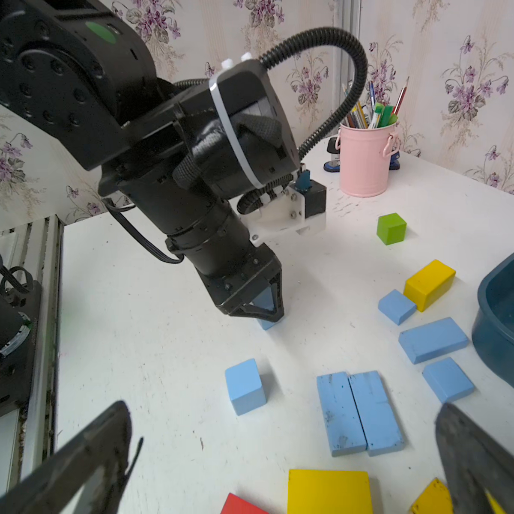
**Question:** Would it be false to say the blue brick at column 343, row 427 is to the left of the small blue cube at column 246, row 393 from the camera's view?
**Answer:** Yes

**Question:** For the block at column 383, row 436 to come early in a sideways sweep across the picture, which side should the sweep start on, right or left?
**Answer:** Right

**Question:** Looking through the wrist camera, on which side of the gripper would you find the block at column 383, row 436: right or left?
**Answer:** Right

